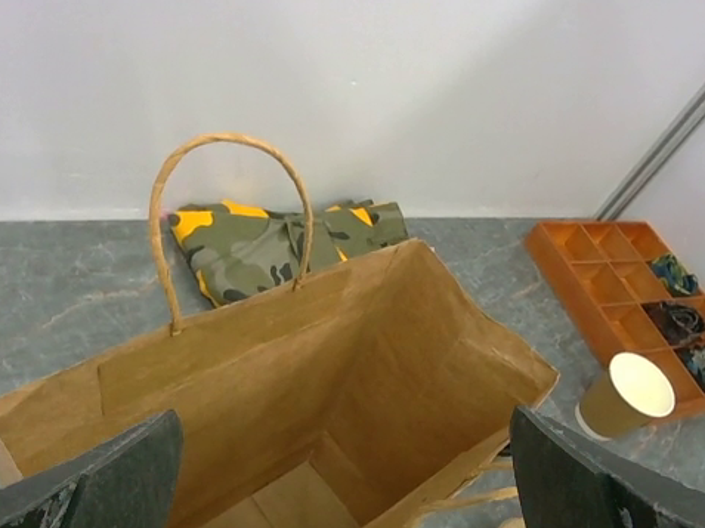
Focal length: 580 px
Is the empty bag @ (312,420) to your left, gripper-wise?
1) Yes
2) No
1
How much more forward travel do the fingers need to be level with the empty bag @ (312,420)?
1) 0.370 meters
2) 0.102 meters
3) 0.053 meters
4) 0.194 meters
4
